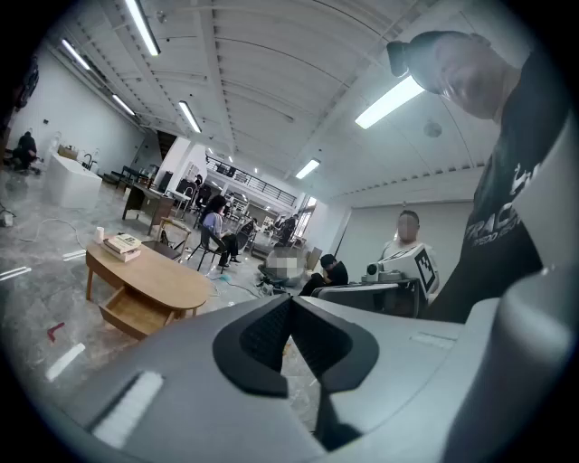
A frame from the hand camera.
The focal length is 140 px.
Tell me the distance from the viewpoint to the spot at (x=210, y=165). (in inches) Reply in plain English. The spot at (x=210, y=165) lies at roughly 201.4 in from the camera.
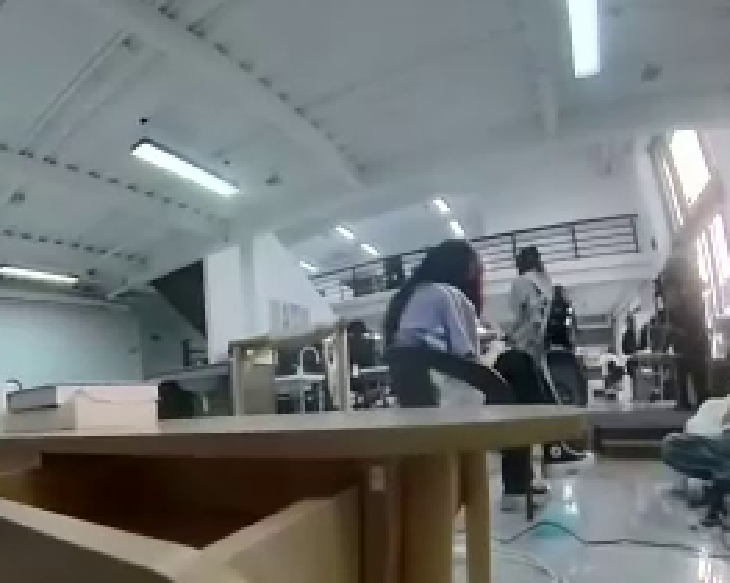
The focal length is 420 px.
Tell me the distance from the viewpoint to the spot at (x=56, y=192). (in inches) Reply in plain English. The spot at (x=56, y=192) lies at roughly 147.2 in from the camera.
